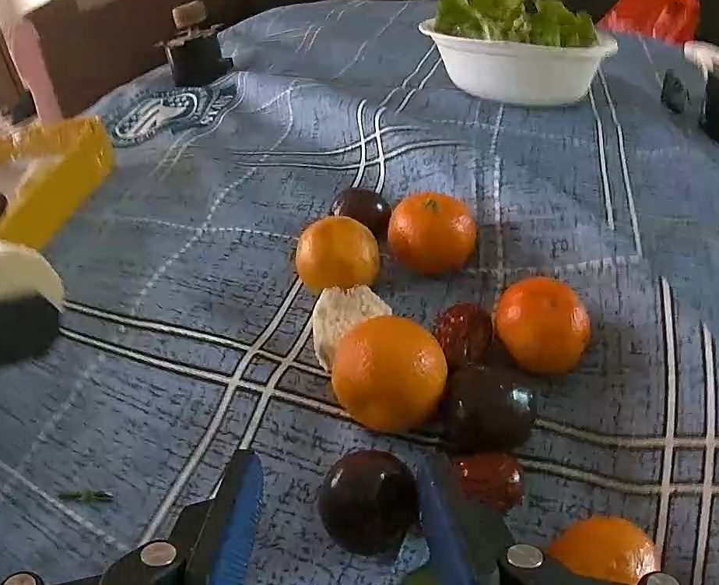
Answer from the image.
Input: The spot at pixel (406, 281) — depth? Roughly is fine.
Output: 21 cm.
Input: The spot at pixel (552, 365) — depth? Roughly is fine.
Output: 15 cm.
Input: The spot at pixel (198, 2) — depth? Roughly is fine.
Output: 43 cm.
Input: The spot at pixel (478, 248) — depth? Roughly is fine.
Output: 21 cm.
